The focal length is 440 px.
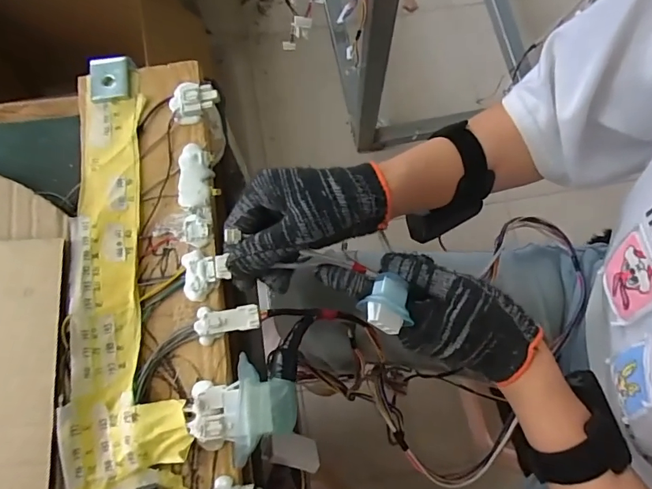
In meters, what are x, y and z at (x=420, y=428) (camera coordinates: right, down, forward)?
(0.218, 0.426, 1.018)

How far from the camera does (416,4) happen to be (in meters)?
1.263

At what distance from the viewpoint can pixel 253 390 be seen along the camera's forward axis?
274 mm

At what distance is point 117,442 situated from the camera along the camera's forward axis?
287mm

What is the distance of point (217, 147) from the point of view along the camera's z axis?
0.367 m

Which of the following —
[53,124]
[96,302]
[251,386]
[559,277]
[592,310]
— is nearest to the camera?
[251,386]

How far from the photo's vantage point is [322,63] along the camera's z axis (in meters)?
1.150

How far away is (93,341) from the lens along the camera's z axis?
0.300m

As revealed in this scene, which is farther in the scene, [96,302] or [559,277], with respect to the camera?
[559,277]

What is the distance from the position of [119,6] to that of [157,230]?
91.1cm

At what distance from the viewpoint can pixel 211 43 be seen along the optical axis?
119.8 centimetres

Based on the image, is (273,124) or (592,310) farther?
(273,124)

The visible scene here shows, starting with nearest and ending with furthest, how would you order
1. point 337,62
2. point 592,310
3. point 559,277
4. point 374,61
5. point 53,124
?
point 53,124
point 592,310
point 559,277
point 374,61
point 337,62

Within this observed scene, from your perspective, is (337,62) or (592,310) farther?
(337,62)

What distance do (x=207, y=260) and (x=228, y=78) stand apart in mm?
965

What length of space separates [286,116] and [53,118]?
0.862 metres

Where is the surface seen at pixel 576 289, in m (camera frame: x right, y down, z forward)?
(0.281, 0.050, 0.493)

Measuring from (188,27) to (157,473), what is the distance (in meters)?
1.109

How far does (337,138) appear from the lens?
1.241m

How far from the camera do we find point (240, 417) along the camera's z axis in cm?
26.9

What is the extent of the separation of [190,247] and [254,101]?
93.1cm

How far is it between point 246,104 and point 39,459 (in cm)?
101.7

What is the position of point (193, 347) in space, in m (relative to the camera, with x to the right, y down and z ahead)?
(-0.093, 0.072, 0.308)
